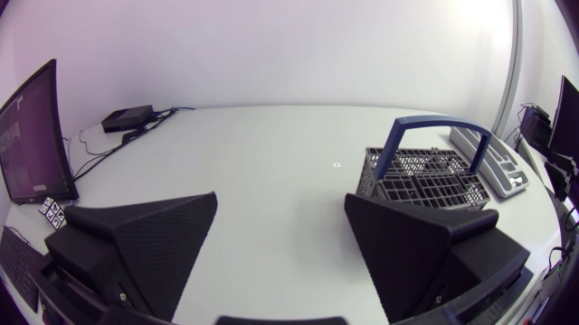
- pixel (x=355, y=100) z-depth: 80 cm
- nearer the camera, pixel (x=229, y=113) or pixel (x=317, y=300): pixel (x=317, y=300)
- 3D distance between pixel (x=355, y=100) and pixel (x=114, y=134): 103 cm
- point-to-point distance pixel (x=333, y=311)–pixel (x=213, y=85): 79 cm
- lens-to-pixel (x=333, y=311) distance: 21 cm
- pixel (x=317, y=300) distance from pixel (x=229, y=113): 67 cm
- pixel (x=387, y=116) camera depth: 71 cm
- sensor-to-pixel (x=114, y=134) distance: 65 cm
